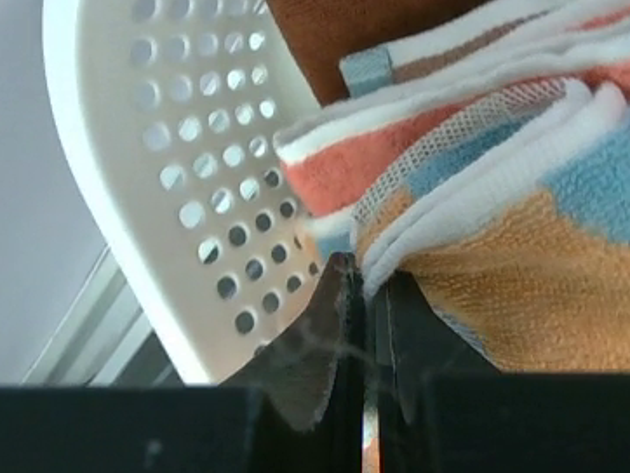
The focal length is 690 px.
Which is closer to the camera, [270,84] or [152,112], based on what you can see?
[152,112]

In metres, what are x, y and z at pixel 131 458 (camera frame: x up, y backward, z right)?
(-0.010, -0.034, -0.008)

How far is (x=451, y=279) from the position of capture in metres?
0.125

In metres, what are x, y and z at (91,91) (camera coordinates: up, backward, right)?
(0.036, -0.174, -0.055)

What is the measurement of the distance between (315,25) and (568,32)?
0.074 m

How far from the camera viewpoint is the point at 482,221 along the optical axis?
114 millimetres

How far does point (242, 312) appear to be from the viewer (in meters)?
0.201

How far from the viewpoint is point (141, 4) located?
0.171 m

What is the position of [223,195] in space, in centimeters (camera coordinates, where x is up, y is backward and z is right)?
(1.2, -20.3, -2.6)

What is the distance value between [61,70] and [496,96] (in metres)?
0.109

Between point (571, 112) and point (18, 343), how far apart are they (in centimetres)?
32.6

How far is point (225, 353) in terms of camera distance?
0.195m

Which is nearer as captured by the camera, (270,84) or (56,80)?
(56,80)

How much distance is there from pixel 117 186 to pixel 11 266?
130 mm

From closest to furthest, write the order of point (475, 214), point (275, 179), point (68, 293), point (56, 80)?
point (475, 214), point (56, 80), point (275, 179), point (68, 293)

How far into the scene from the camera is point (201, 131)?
7.83 inches

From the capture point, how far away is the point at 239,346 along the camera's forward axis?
0.649 ft

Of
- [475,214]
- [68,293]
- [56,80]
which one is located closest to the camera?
[475,214]

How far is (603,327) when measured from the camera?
0.116 m

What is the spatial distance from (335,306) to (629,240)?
0.162ft

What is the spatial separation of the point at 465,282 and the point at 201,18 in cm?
11.0

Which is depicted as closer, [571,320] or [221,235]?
[571,320]

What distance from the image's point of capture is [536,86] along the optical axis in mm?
112
